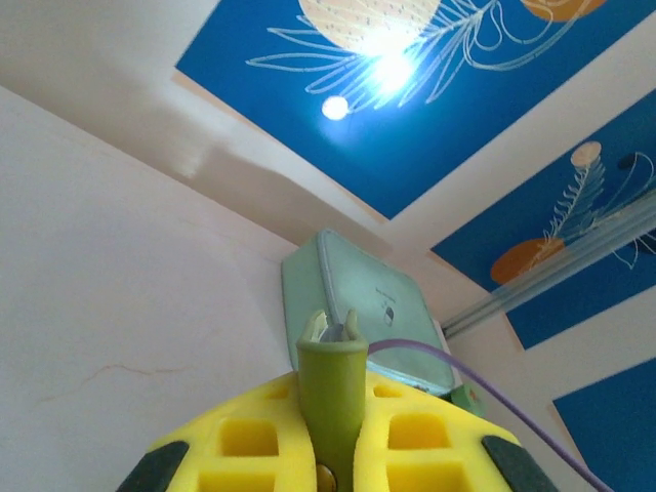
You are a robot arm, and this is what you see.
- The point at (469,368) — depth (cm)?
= 90.7
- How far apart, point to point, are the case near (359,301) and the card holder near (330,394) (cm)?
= 48.1
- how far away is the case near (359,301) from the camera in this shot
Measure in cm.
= 54.6
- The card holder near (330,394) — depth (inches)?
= 2.7
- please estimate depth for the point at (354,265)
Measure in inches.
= 23.3
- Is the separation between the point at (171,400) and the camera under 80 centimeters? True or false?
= true
